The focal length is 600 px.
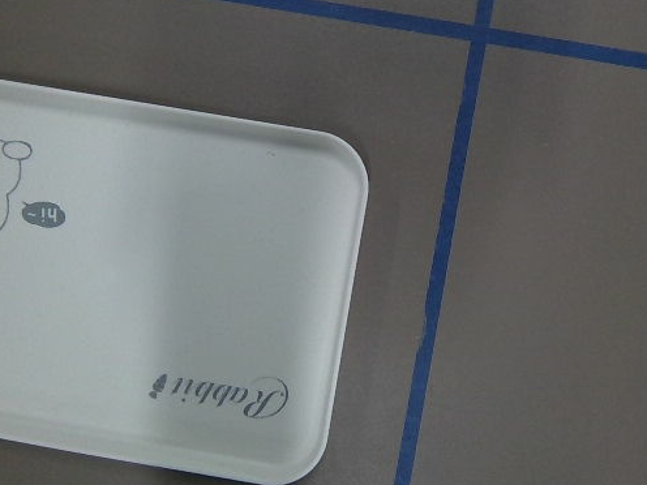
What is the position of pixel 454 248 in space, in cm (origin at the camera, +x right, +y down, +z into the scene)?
(8.4, 0.4, 38.2)

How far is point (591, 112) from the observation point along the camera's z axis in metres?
0.372

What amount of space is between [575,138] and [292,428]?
0.852 feet

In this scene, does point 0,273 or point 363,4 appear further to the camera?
point 0,273

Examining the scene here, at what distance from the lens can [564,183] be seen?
37.5cm

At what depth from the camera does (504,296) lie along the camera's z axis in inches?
15.02

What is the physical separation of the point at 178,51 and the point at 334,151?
0.397ft

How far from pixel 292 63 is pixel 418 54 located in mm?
81

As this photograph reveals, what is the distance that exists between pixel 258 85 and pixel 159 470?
258 mm

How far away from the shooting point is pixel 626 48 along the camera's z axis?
368 millimetres

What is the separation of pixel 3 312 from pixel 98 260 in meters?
0.071

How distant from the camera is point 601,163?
0.373 metres

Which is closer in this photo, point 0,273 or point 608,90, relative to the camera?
point 608,90

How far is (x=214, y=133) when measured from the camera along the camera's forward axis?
38.9 centimetres

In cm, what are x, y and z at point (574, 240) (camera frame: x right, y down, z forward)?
(16.0, -0.1, 37.6)

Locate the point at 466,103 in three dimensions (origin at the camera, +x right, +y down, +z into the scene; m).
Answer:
(0.091, -0.089, 0.378)

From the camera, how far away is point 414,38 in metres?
0.378

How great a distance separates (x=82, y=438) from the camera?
404 millimetres

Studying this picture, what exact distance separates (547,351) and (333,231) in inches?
6.19

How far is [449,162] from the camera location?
0.380m

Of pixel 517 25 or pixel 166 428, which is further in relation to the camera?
pixel 166 428
